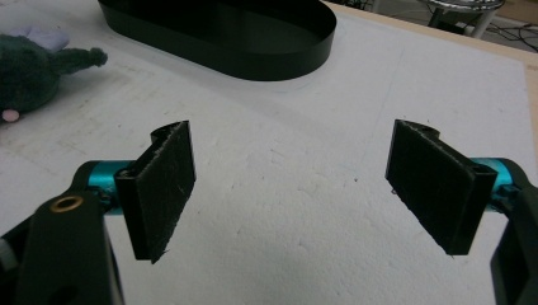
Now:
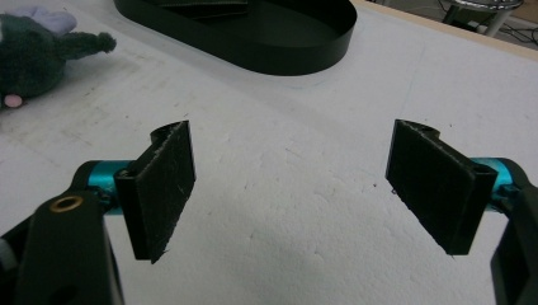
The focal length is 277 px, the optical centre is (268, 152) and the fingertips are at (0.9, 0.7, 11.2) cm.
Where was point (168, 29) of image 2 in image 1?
[157, 42]
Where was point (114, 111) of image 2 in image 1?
[107, 121]
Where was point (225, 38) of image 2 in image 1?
[211, 48]
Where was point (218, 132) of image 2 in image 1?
[206, 137]
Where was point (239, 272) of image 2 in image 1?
[227, 265]
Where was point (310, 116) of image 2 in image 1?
[294, 118]
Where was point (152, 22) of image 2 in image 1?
[142, 36]
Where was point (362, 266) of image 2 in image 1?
[343, 255]
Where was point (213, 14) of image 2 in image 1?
[200, 26]
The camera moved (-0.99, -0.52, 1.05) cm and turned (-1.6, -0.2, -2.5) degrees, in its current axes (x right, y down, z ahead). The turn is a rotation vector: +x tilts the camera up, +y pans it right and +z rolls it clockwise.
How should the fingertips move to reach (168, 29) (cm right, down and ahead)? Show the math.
Same point in image 1: (157, 42)
Lens distortion: small
Corrected for the turn = (157, 42) rotated by (1.6, 0.2, 2.5) degrees = (162, 28)
Disparity in x = 162 - 168 = -6 px, too small to triangulate
Depth by eye: about 27.8 cm
Right of the camera: about -10.2 cm
Down from the camera: about -12.4 cm
From the fingertips = (right, down, depth) - fingertips = (-10.2, -12.4, 27.8) - (0.9, 0.7, 11.2) = (-11.1, -13.1, 16.6) cm
Would the fingertips close on that exact spot? no
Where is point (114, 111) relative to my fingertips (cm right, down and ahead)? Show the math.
Same point in image 1: (107, 121)
Lens distortion: small
Corrected for the turn = (107, 121) rotated by (1.6, 0.2, 2.5) degrees = (109, 106)
Disparity in x = 109 - 114 = -5 px, too small to triangulate
Depth by eye: about 21.4 cm
Right of the camera = (x - centre x) * depth / focal length = (114 - 268) * 21.4 / 277 = -11.9 cm
Down from the camera = (y - centre y) * depth / focal length = (111 - 152) * 21.4 / 277 = -3.2 cm
From the fingertips = (right, down, depth) - fingertips = (-11.9, -3.2, 21.4) - (0.9, 0.7, 11.2) = (-12.8, -3.9, 10.2) cm
Would the fingertips close on that exact spot? no
